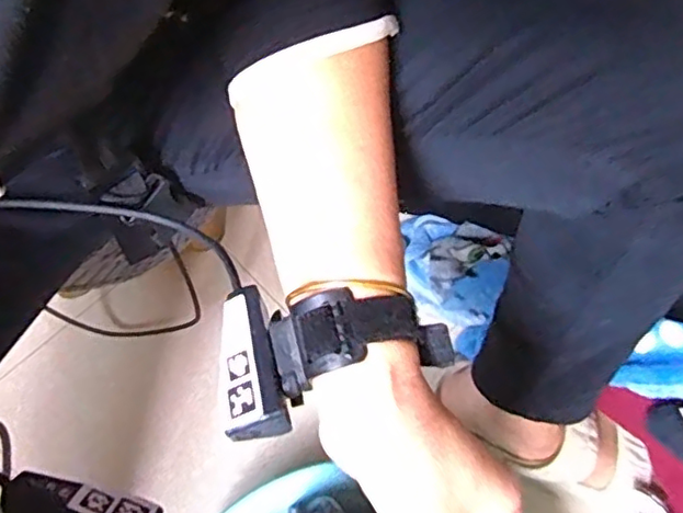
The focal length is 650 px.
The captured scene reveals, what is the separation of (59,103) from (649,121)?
0.243 metres

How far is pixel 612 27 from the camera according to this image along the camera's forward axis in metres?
0.289

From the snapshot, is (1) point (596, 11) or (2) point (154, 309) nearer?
(1) point (596, 11)

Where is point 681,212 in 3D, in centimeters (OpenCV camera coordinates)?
(15.9, -2.1, 29.8)

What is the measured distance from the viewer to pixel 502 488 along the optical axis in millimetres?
291

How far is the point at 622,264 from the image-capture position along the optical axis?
33.5cm

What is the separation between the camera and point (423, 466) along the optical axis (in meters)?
0.277

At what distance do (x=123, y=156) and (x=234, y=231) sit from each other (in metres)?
0.358

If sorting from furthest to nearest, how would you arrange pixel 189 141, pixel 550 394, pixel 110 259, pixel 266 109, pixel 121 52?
pixel 110 259 → pixel 550 394 → pixel 189 141 → pixel 266 109 → pixel 121 52

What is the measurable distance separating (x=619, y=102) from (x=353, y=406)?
0.599 feet

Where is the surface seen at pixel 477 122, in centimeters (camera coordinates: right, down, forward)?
(6.9, -6.8, 32.2)

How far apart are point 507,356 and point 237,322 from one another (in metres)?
0.247

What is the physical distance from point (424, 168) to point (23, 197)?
0.765ft

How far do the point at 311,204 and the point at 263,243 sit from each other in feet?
1.394

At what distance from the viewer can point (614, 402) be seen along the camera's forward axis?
56.3 cm

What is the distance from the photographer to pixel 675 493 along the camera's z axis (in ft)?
1.788

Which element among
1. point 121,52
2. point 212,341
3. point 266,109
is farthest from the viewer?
point 212,341

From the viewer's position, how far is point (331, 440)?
0.311m

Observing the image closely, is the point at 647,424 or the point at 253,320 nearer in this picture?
the point at 253,320

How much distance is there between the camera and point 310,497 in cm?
52.7

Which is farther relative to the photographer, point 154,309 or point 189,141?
point 154,309

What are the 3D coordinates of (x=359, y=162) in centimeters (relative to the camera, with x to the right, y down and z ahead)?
(0.8, -4.4, 30.3)

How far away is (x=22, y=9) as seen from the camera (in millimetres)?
186
